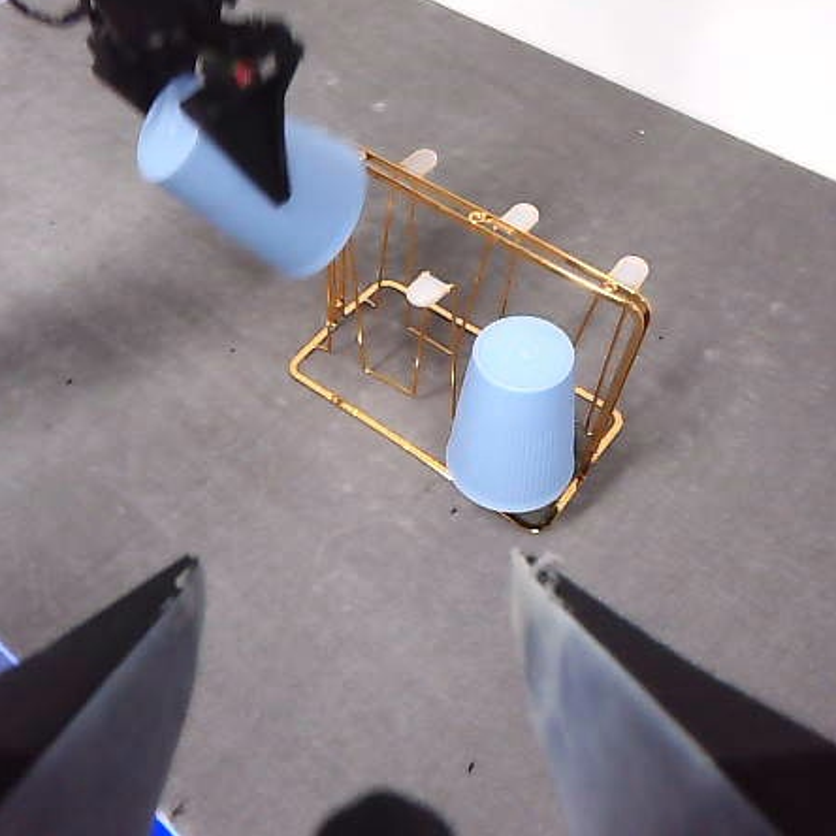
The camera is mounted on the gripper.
teleop check: sideways distance from claw to the racked cup near 513,418 in mm?
Answer: right 78
What is the remaining forward travel for the fingers to reach the racked cup near 513,418 in mm? Leave out the unit.
Answer: 316
If I wanted my jaws lined up with the held cup near 302,219, how far would I slide sideways in mm?
Answer: left 38
What advance is still needed to bring the fingertips level with the held cup near 302,219 in mm? Leave out the unit.
Answer: 366
In the tool frame, what's the up-or-down component of the offset to the held cup near 302,219 from the tool axis in mm?
Answer: up 2
